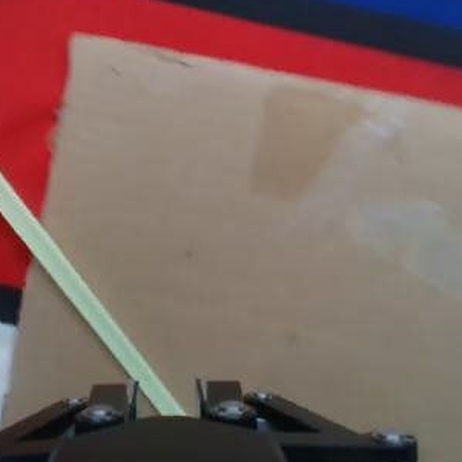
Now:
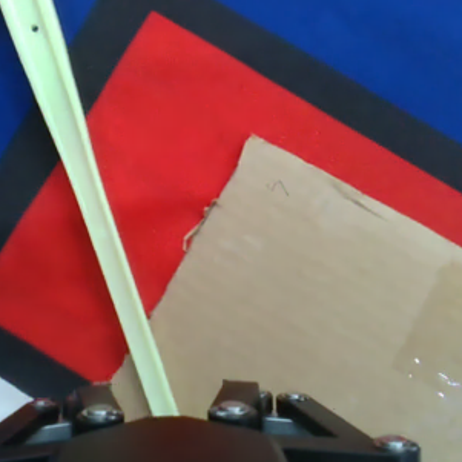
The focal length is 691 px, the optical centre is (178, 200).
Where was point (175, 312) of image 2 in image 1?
[60, 206]
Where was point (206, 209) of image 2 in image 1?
[57, 111]
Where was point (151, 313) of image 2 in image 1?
[40, 215]
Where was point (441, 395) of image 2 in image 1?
[298, 200]
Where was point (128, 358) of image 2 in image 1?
[34, 260]
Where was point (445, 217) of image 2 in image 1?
[259, 50]
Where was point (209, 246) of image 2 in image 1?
[69, 141]
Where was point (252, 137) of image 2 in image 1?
[75, 35]
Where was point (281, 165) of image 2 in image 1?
[107, 51]
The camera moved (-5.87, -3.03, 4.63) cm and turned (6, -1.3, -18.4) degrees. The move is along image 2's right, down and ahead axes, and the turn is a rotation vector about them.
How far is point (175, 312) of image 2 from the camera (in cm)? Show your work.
Same point in image 1: (60, 206)
Lens distortion: small
Corrected for the turn = (60, 206) rotated by (-6, 1.3, 18.4) degrees = (68, 242)
Parallax in x = 68 - 175 = -107 px
Pixels from centre = 68 - 178 = -110 px
Depth = (focal length * move right - pixels from centre * move ahead) / parallax = (691 * (-5.87) - (-110) * 4.63) / (-107) = (-4056.17 - (-509.3)) / (-107) = -3546.87 / (-107) = 33.1 cm
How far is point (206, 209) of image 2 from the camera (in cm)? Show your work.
Same point in image 1: (57, 111)
Lens distortion: small
Corrected for the turn = (57, 111) rotated by (-6, 1.3, 18.4) degrees = (96, 152)
Parallax in x = 96 - 206 = -110 px
Pixels from centre = 96 - 178 = -82 px
Depth = (focal length * move right - pixels from centre * move ahead) / parallax = (691 * (-5.87) - (-82) * 4.63) / (-110) = (-4056.17 - (-379.66)) / (-110) = -3676.51 / (-110) = 33.4 cm
